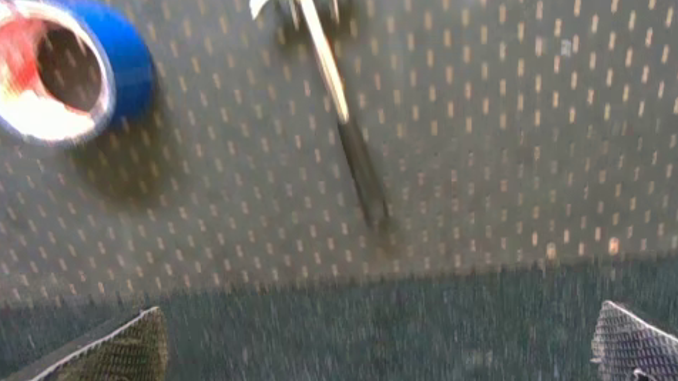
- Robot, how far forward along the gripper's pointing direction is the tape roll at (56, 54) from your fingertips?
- Still 25.0cm.
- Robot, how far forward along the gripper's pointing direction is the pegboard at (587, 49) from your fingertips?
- Still 25.3cm.
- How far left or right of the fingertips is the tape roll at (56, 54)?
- From here, 23.5cm to the left.
